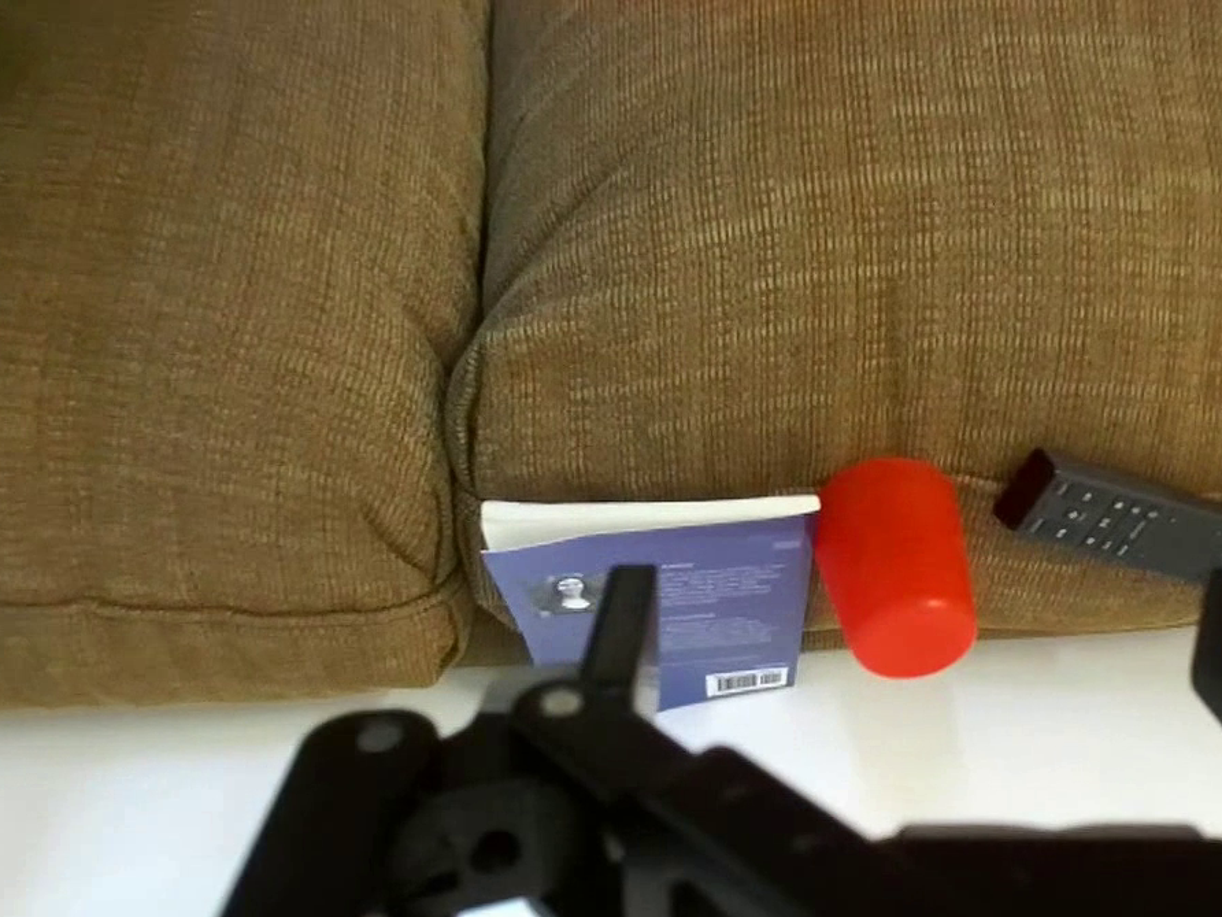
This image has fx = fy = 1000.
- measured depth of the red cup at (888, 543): 46 cm.
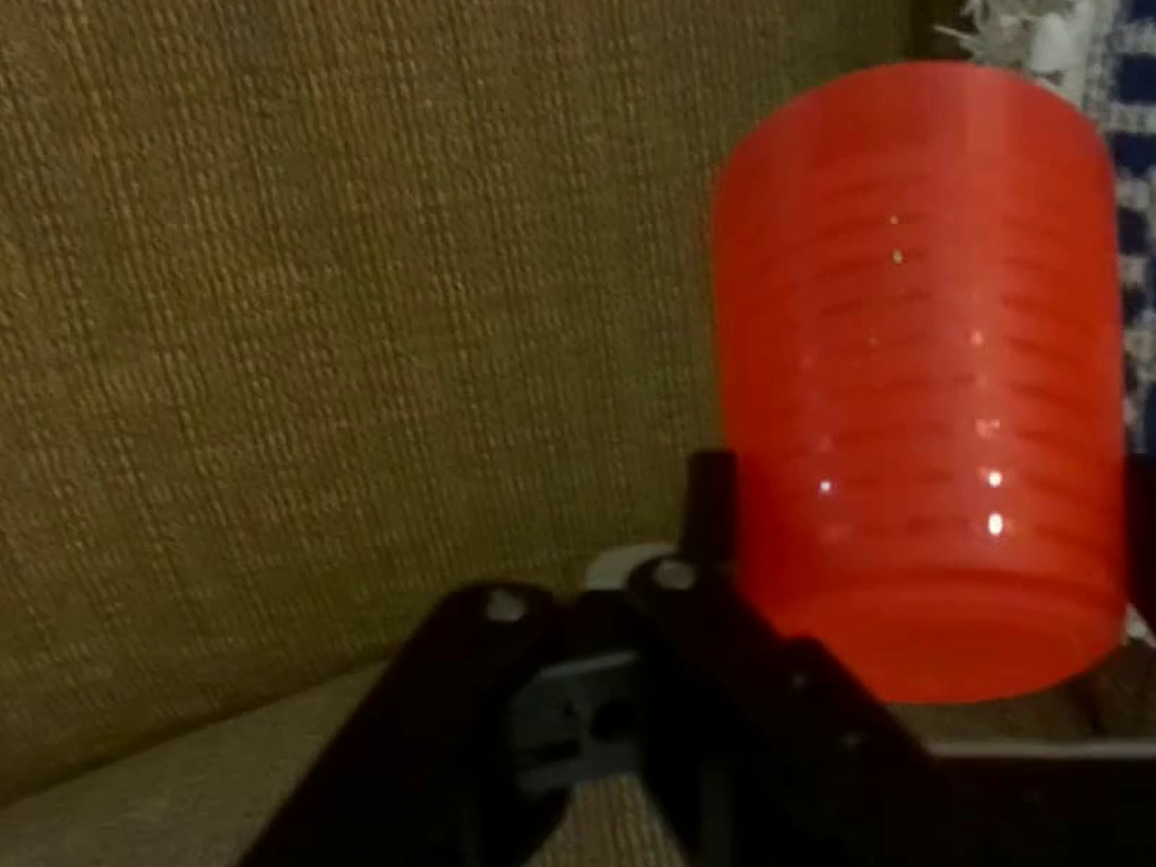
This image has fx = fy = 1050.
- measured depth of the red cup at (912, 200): 15 cm.
